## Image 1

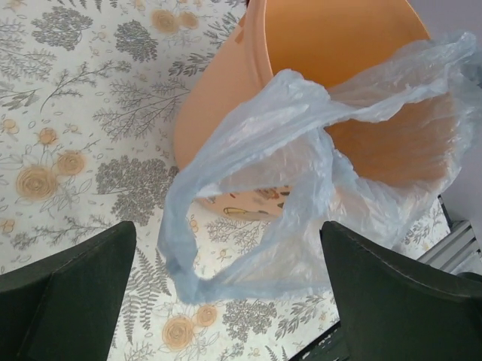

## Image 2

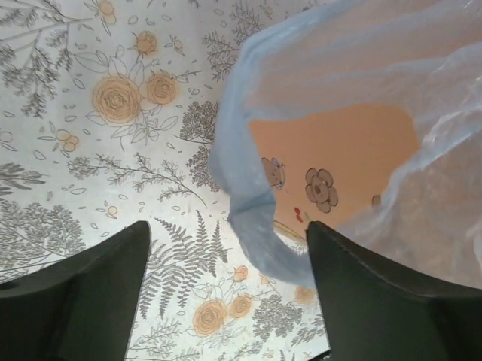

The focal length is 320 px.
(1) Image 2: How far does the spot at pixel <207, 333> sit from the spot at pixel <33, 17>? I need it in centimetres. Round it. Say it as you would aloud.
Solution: Thirty-two centimetres.
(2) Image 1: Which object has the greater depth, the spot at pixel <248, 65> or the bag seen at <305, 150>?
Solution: The spot at pixel <248, 65>.
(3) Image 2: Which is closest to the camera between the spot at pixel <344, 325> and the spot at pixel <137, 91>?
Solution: The spot at pixel <344, 325>.
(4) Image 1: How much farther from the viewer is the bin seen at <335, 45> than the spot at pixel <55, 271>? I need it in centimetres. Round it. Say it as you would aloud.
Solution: Thirty centimetres.
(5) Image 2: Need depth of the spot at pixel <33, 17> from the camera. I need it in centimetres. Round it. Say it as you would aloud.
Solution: Twenty-three centimetres.
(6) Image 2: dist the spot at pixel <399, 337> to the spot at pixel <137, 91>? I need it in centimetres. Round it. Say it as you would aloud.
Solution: Twenty-six centimetres.
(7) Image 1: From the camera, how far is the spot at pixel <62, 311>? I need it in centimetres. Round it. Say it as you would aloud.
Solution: Eight centimetres.
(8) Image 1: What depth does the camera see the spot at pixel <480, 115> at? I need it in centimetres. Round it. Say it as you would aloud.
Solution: Thirty-three centimetres.
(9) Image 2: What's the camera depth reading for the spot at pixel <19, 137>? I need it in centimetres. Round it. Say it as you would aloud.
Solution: Twenty-three centimetres.
